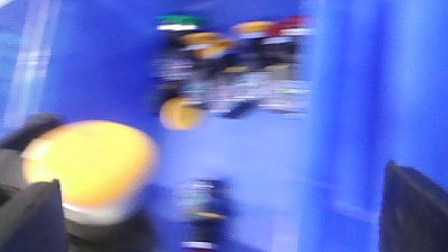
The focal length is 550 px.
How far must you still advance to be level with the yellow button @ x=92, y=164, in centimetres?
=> 7.3cm
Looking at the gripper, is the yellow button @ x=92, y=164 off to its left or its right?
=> left
